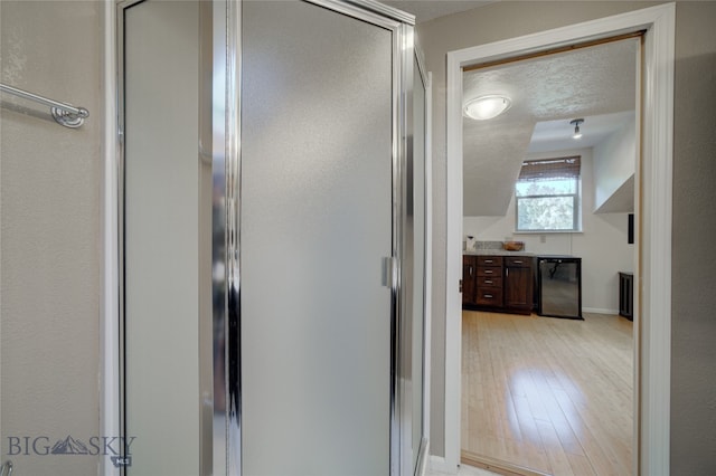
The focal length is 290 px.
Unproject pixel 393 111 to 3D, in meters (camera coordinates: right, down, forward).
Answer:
(0.12, -0.44, 0.99)

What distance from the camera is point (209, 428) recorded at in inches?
29.7

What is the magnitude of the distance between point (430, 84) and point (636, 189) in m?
1.07

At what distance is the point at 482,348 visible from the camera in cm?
309

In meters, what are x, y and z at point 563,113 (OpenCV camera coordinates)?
(1.89, -1.15, 2.63)

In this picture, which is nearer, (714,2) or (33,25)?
(33,25)

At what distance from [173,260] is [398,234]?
717 mm

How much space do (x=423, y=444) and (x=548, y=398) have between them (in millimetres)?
1297

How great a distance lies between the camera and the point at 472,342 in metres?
3.24

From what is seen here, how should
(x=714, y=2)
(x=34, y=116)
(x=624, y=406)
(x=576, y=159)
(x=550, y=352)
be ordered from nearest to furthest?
(x=34, y=116), (x=714, y=2), (x=624, y=406), (x=550, y=352), (x=576, y=159)

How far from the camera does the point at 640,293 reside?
4.09ft

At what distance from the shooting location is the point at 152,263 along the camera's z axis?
91cm

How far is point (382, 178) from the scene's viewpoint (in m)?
0.98

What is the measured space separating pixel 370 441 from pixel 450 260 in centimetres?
88

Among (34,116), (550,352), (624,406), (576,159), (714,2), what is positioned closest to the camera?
(34,116)

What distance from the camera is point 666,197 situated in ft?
3.77

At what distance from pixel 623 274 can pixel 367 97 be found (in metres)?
5.05

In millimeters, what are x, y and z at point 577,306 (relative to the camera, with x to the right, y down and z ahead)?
(3182, 996, 4137)

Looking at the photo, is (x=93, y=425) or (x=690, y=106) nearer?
(x=93, y=425)

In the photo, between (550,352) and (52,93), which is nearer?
(52,93)

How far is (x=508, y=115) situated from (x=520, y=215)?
2797 mm

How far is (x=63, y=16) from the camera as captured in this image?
2.87ft

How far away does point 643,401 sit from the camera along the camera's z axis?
1.21m
